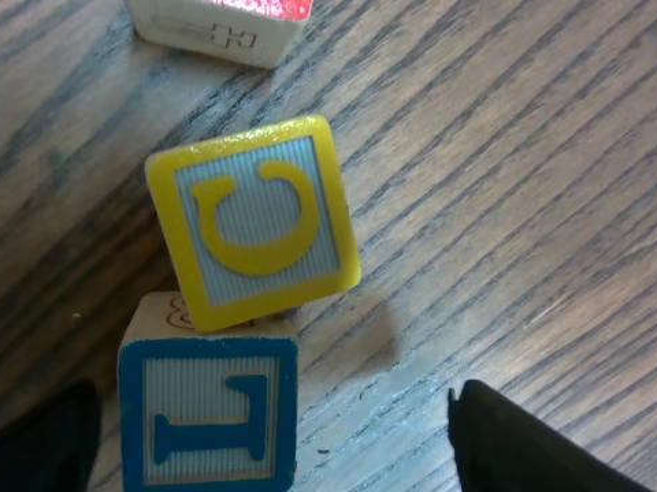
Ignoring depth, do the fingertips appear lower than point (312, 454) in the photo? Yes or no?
No
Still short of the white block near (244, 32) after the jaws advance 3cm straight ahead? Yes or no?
No
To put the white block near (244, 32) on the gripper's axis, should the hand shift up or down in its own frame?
Up
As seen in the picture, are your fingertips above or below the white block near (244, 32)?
Below
